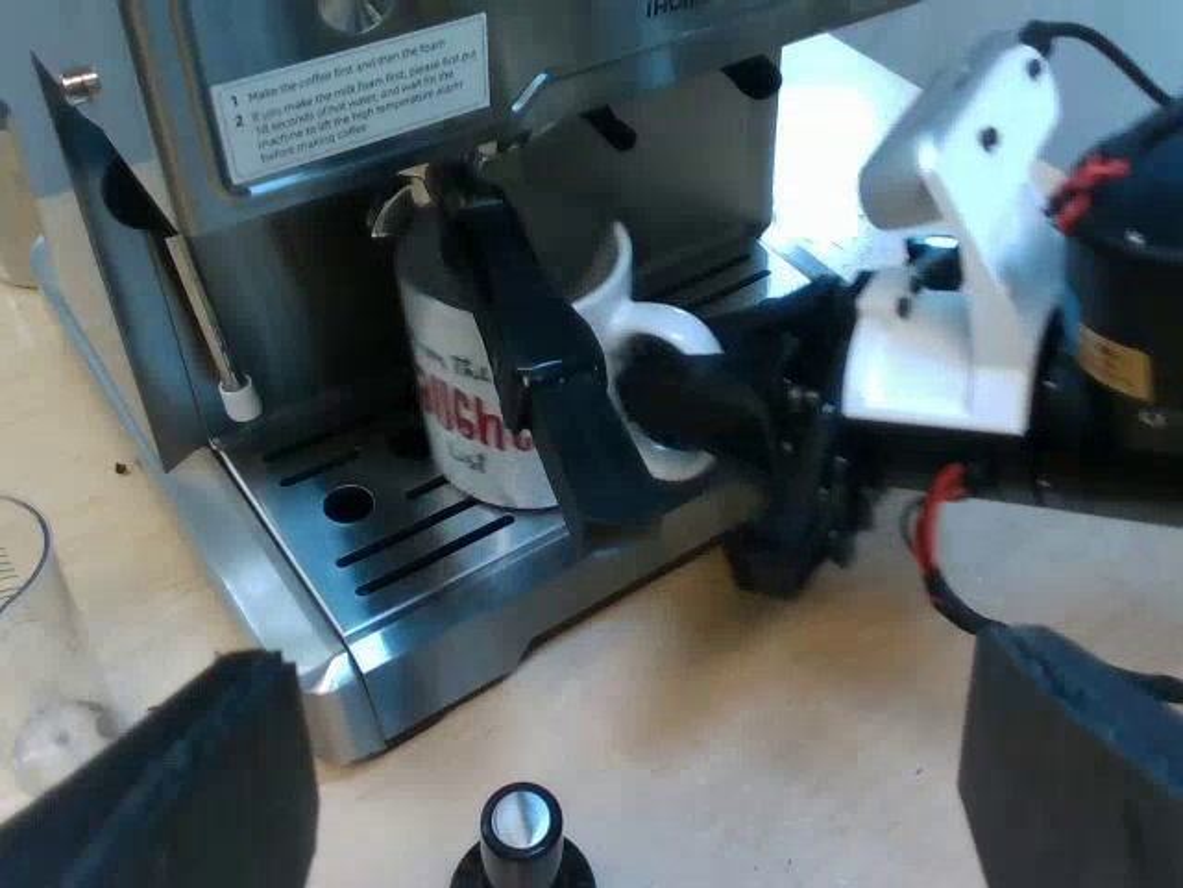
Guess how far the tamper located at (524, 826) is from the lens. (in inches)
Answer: 13.2in.
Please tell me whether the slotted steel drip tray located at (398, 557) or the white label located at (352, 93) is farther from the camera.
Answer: The slotted steel drip tray.
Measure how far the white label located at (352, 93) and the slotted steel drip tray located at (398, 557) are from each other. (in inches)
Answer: 7.7in.
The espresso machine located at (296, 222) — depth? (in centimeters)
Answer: 39.8cm.
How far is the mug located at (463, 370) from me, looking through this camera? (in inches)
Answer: 14.9in.
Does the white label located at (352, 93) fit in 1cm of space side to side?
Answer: Nope.
